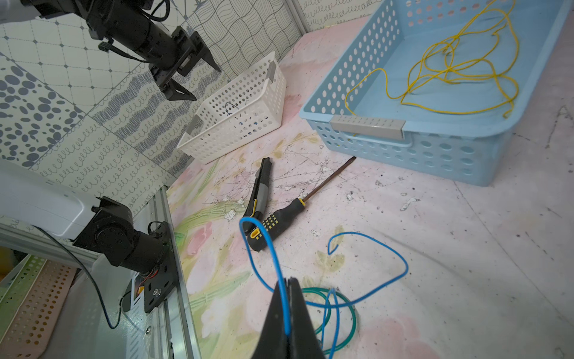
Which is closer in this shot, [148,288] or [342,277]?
[342,277]

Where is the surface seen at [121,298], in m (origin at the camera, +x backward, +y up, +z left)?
(-0.418, -0.239, 0.340)

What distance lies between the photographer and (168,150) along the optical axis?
64.4 cm

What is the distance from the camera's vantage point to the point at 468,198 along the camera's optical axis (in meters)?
0.190

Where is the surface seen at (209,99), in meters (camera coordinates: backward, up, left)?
(-0.638, 0.226, 0.239)

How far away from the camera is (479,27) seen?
11.45 inches

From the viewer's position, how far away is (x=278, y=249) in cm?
27.6

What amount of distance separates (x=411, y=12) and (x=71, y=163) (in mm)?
834

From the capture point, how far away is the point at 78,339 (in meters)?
0.420

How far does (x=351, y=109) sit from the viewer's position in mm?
338

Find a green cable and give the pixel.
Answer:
(351, 307)

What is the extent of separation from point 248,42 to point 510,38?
641 mm

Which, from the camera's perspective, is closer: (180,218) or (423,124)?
(423,124)

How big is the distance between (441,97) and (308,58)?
0.415 metres

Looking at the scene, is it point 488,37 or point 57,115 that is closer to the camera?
point 488,37

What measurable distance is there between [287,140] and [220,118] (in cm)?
36.9

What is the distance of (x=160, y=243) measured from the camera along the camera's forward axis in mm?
414

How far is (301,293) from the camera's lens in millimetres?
83
